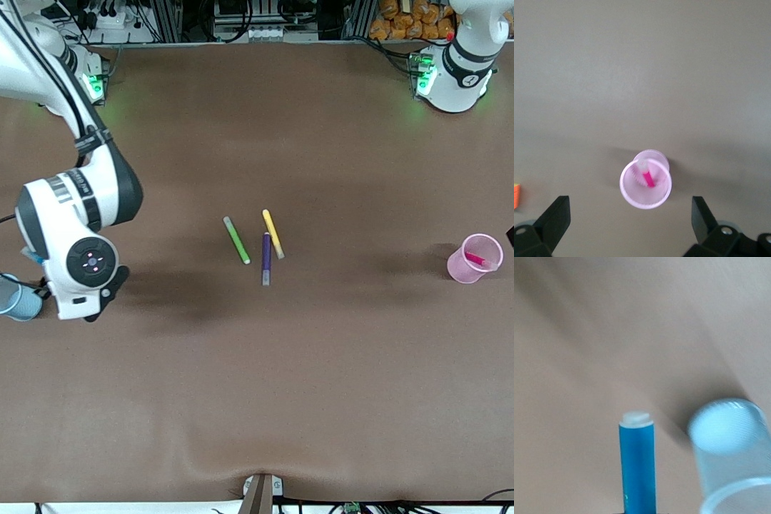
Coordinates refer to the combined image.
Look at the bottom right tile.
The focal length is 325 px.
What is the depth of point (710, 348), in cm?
27.8
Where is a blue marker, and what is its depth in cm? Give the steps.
Location: (641, 495)
Edge pixels: (625, 513), (656, 512)
Size in pixels = √((656 - 625)² + (513 - 512)²) = 31 px
Actual size ≈ 1.3 cm
Distance = focal length × actual size / size in pixels = 325 × 1.3 / 31 = 13.6 cm
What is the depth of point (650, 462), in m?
0.137
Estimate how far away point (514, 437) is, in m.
0.337
